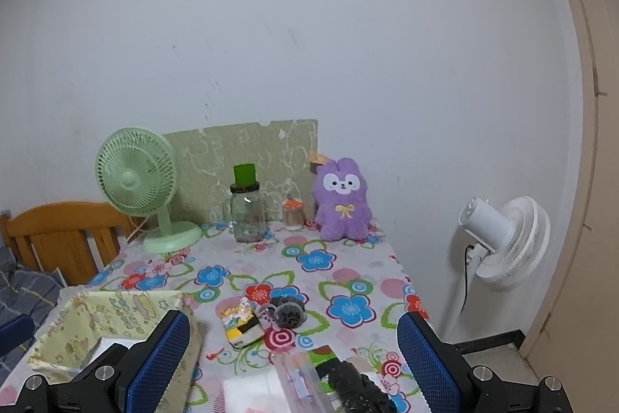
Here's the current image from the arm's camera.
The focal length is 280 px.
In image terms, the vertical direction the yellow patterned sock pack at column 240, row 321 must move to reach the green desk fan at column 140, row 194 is up.
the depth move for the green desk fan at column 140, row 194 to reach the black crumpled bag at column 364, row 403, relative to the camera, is closer
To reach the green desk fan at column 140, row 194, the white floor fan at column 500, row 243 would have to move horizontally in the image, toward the left.
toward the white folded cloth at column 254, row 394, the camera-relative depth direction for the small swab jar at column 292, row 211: closer
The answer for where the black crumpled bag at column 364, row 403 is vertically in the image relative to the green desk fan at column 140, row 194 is down.
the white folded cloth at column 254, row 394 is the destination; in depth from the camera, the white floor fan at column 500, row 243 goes closer
